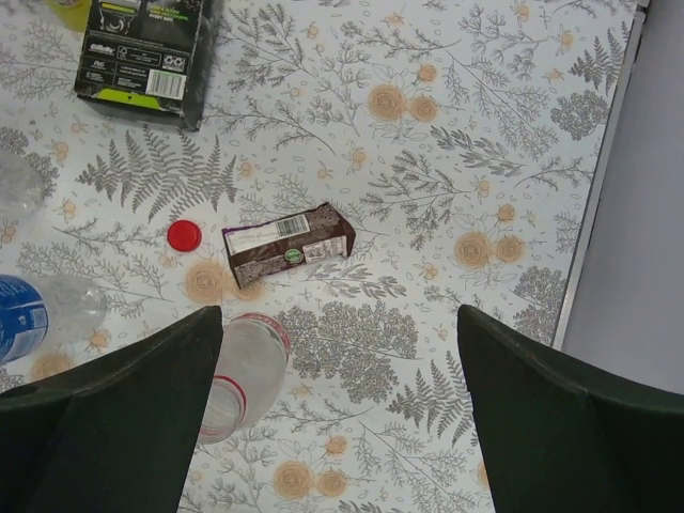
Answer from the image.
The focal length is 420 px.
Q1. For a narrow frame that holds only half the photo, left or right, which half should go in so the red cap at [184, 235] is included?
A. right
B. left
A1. B

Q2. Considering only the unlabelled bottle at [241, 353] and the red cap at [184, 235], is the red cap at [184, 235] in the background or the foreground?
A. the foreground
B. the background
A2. B

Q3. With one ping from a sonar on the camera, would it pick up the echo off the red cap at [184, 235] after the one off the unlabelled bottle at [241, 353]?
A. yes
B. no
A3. A

